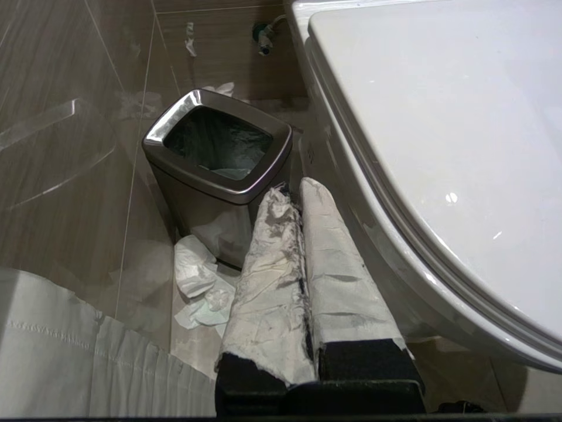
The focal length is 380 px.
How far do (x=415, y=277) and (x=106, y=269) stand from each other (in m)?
0.392

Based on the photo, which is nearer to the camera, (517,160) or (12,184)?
(12,184)

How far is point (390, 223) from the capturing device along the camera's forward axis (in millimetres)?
427

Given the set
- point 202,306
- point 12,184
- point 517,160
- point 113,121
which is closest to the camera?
point 12,184

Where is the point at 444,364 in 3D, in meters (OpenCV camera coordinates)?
(0.310, 0.292, 0.743)

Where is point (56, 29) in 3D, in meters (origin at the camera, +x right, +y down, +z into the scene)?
(-0.257, -0.207, 0.426)

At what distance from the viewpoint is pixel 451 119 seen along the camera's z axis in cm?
45.4

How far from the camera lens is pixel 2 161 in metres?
0.315

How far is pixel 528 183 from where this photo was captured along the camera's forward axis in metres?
0.411

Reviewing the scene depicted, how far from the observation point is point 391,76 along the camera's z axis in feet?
1.615

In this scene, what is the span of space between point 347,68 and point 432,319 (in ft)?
1.050

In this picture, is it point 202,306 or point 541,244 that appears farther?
point 202,306

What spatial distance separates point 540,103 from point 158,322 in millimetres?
681

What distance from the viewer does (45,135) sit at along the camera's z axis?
38.7 centimetres

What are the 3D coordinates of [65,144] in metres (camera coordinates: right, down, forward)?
(-0.246, -0.076, 0.425)

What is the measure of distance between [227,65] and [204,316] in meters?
0.677

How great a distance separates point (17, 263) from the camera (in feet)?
1.059

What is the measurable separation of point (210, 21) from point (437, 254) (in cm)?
83.2

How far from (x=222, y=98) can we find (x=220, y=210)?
8.49 inches

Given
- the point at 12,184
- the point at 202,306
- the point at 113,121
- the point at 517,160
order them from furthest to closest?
the point at 202,306 > the point at 113,121 > the point at 517,160 > the point at 12,184

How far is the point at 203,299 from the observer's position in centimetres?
81.0

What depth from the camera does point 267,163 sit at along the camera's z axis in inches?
25.14

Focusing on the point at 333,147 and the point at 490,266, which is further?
the point at 333,147
